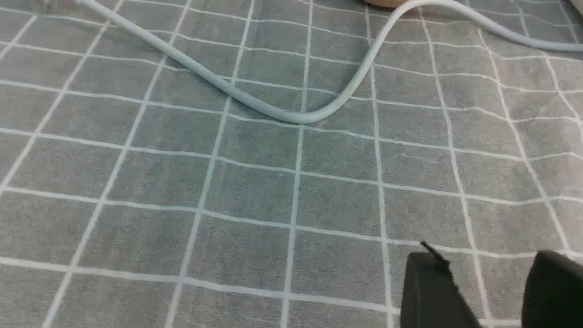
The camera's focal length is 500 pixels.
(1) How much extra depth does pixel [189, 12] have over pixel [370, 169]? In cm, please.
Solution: 9 cm.
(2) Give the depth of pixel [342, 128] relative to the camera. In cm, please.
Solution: 29 cm.
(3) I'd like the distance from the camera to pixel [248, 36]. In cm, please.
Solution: 35 cm.
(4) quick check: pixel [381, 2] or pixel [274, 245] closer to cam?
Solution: Pixel [274, 245].
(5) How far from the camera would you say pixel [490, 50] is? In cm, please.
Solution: 37 cm.
